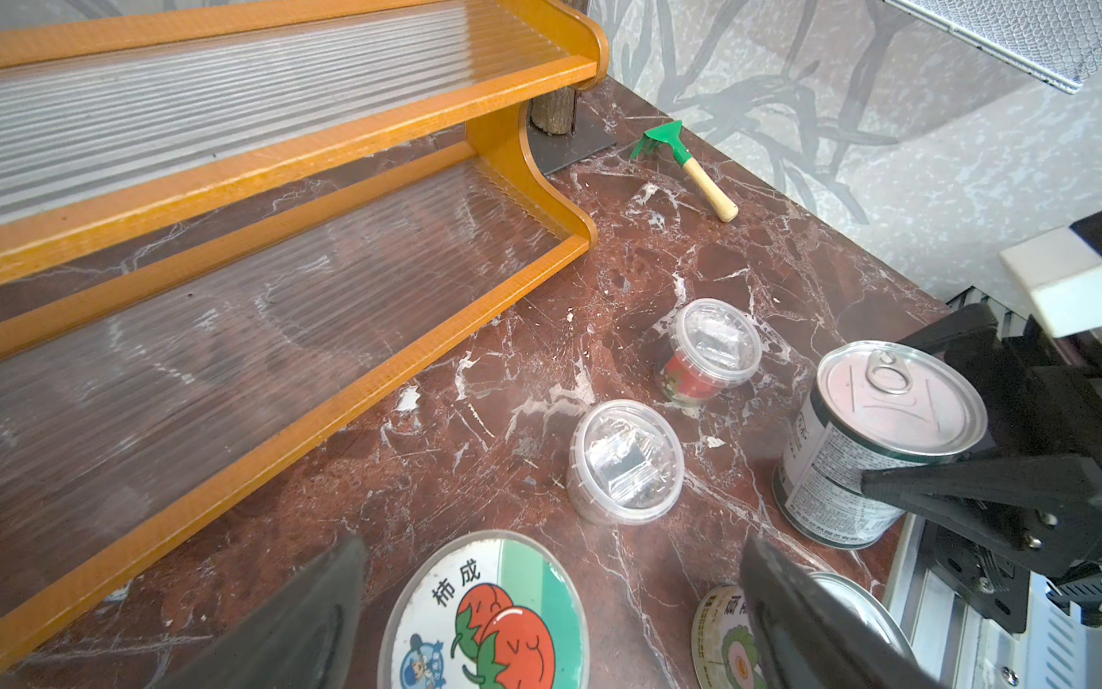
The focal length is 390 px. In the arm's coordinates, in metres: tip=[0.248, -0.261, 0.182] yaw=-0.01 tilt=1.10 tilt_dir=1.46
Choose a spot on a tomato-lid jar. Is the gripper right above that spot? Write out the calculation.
Tomato-lid jar: at (489, 615)
Going straight down, the gripper lands at: (511, 595)
Gap right in the image ≈ -0.009 m
Gap up in the image ≈ -0.007 m
Image right, in the arm's axes = (cos(yaw), sin(yaw)) = (cos(-0.01), sin(-0.01)) = (1.000, -0.010)
Image up, in the arm's axes = (-sin(yaw), cos(yaw)) = (0.010, 1.000)
Move = gap right * image right + gap up * image up = -0.009 * (1.000, -0.010) + (-0.007) * (0.010, 1.000) = (-0.009, -0.007) m
Goal = tip + move = (0.248, -0.261) + (-0.009, -0.007) = (0.239, -0.268) m
Length of the move = sqrt((-0.009)^2 + (-0.007)^2) = 0.011 m
Lined up (within 0.02 m)? 0.011 < 0.02, so yes
